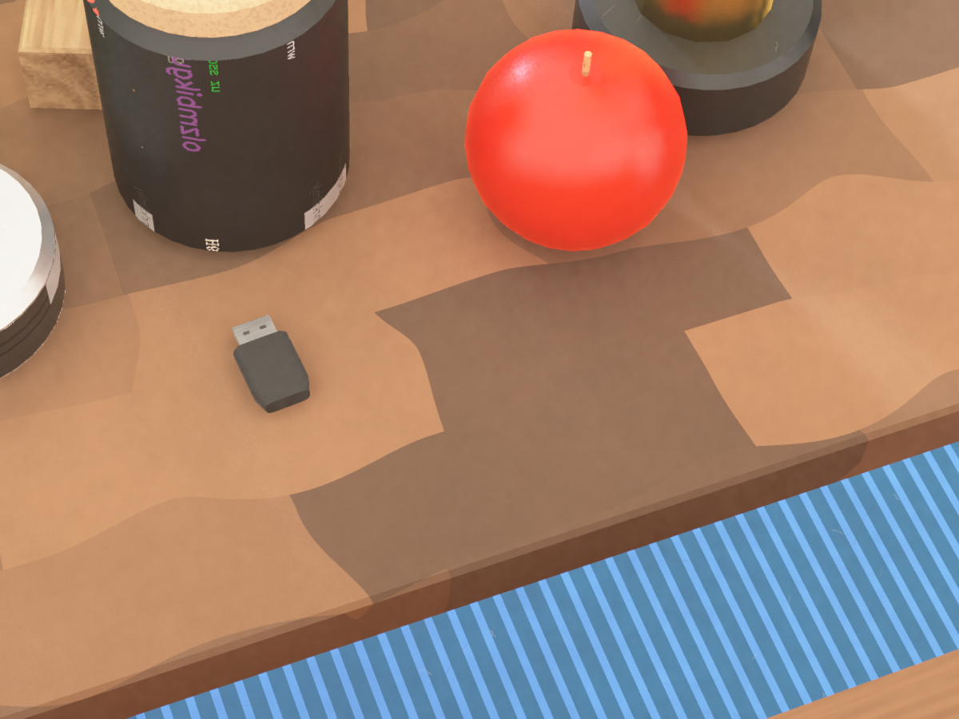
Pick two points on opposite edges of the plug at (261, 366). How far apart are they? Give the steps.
Real size: about 2.1 cm
Edge pixels: (242, 376), (296, 350)
Apparent size = sqrt((296 - 242)^2 + (376 - 350)^2) = 60 px
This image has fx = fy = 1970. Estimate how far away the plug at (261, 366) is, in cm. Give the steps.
Depth = focal length * real size / apparent size = 1970 * 2.1 / 60 = 69.0 cm
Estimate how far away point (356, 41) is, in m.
0.772
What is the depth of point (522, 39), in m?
0.776
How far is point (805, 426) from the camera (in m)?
0.687
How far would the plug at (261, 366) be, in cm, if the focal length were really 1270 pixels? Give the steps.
Depth = focal length * real size / apparent size = 1270 * 2.1 / 60 = 44.5 cm
